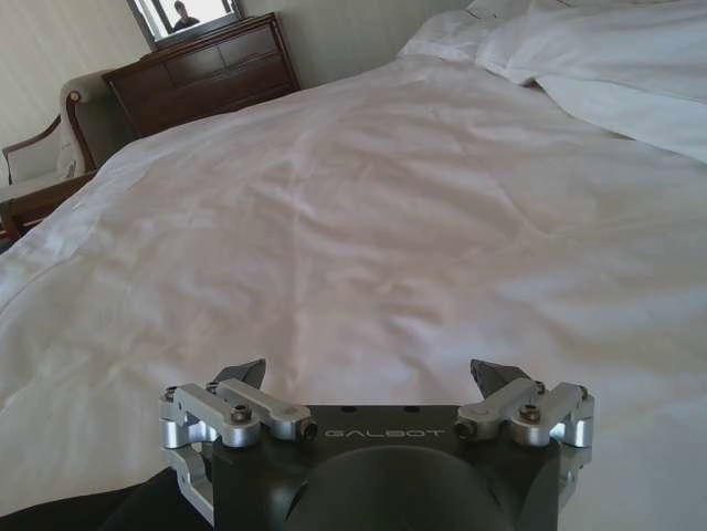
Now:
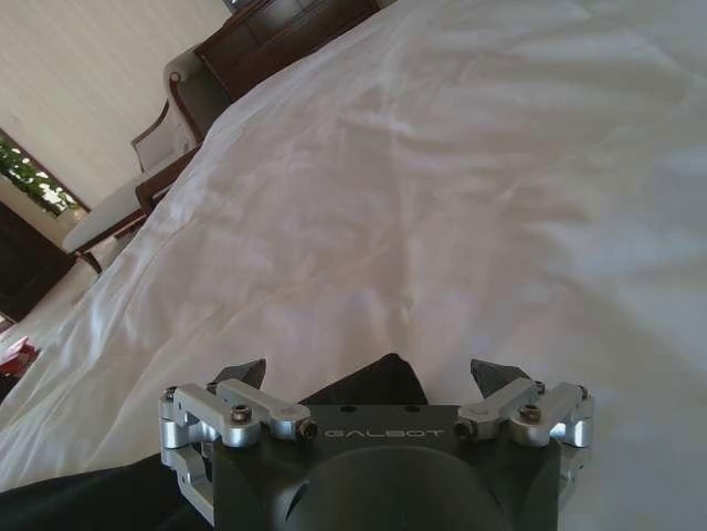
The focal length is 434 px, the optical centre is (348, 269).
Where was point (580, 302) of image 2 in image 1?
[430, 387]
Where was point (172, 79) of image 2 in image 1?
[71, 97]
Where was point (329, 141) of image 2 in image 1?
[236, 205]
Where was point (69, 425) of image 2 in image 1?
out of view
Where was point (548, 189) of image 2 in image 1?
[417, 290]
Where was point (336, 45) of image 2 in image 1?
[253, 113]
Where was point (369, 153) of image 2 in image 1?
[273, 225]
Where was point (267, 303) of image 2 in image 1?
[153, 357]
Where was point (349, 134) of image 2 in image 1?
[256, 203]
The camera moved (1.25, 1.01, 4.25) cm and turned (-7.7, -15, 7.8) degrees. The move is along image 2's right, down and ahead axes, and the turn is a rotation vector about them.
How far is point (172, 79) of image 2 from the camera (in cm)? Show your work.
In image 1: (71, 97)
Lens distortion: small
With the camera's turn undone = (71, 97) rotated by (7.7, 15, -7.8) degrees = (179, 83)
Disparity in x = 179 - 172 = 7 px, too small to triangulate
Estimated depth ~ 266.9 cm
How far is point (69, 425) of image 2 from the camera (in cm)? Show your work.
In image 1: out of view, so can't triangulate
Estimated depth ~ 41.4 cm
